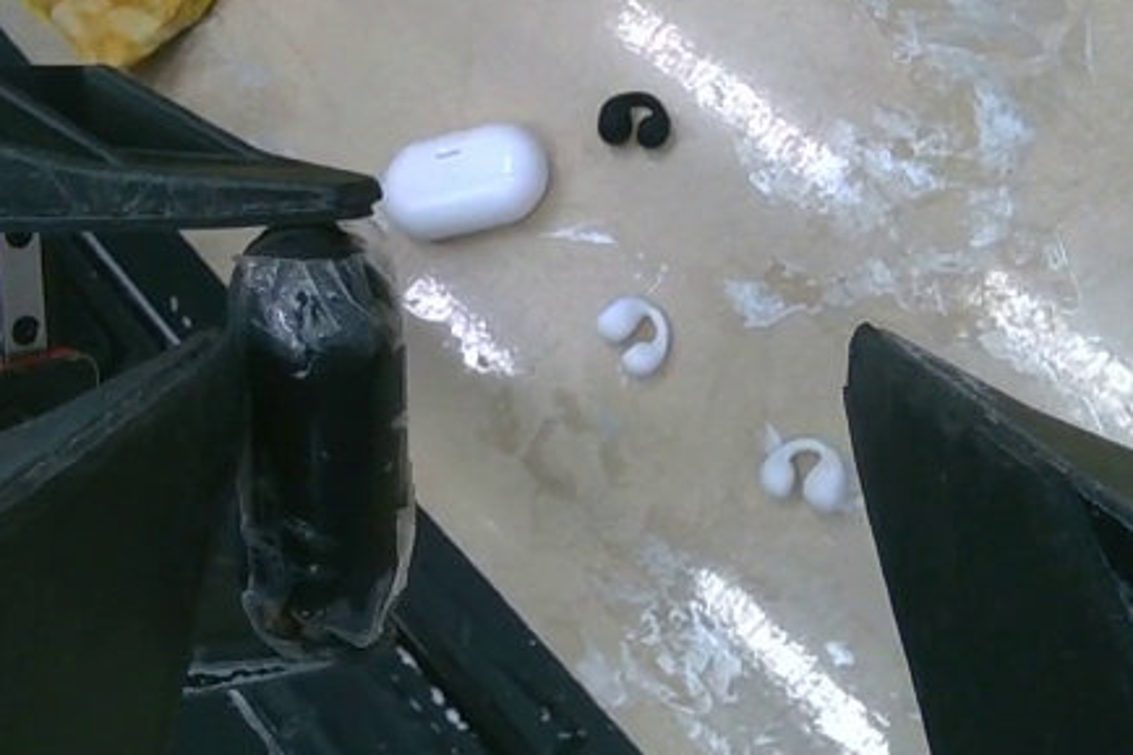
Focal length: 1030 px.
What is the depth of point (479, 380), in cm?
39.1
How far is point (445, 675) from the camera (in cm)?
37.0
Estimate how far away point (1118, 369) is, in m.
0.317
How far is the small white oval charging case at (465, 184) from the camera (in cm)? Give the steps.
True size ≈ 4.0 cm
Opposite edges: (454, 132), (476, 234)
Size in pixels = sqrt((476 - 454)^2 + (234 - 132)^2) = 104 px
Distance = focal length * true size / size in pixels = 1030 * 4.0 / 104 = 39.6 cm
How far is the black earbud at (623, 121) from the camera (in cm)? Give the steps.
True size ≈ 2.6 cm
Opposite edges: (599, 121), (669, 121)
Size in pixels = 669 - 599 = 70 px
Distance = focal length * true size / size in pixels = 1030 * 2.6 / 70 = 38.3 cm
